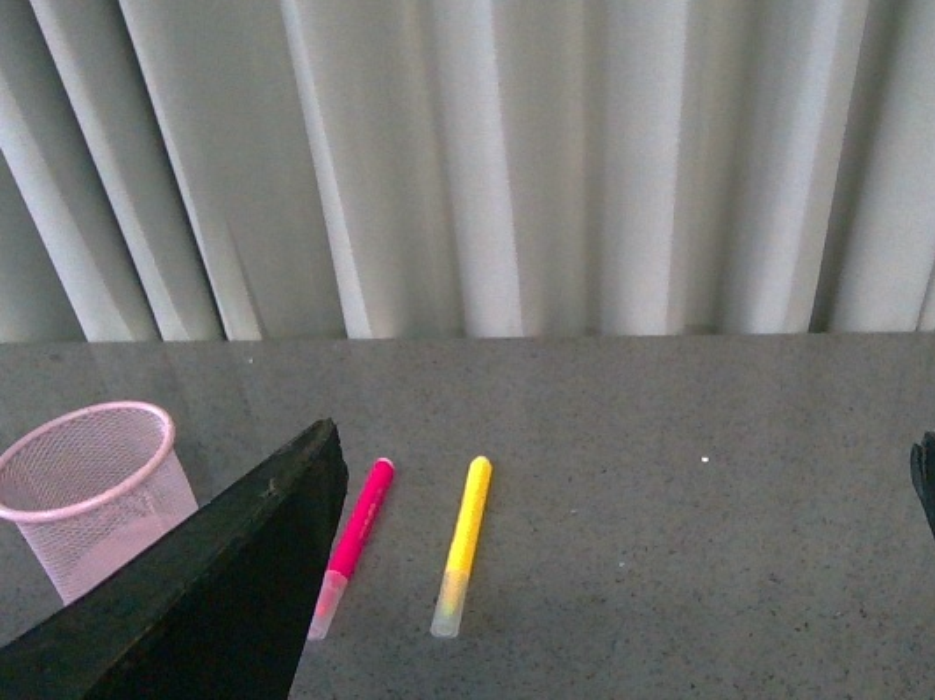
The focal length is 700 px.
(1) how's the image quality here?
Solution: it's a bit grainy and dim, but the main objects are easy to make out.
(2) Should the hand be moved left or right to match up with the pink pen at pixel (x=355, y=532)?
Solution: left
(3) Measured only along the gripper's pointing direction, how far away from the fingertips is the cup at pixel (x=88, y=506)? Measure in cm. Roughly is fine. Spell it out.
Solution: seventeen centimetres
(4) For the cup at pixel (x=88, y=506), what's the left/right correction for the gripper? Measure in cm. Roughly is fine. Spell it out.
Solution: left: twenty-four centimetres
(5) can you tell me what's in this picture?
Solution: a pink mesh container and two capped markers, one pink and one yellow, sit on a speckled gray surface in front of a pale curtain, with dark gripper fingers at the edges.
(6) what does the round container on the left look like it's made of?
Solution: pink mesh, probably metal
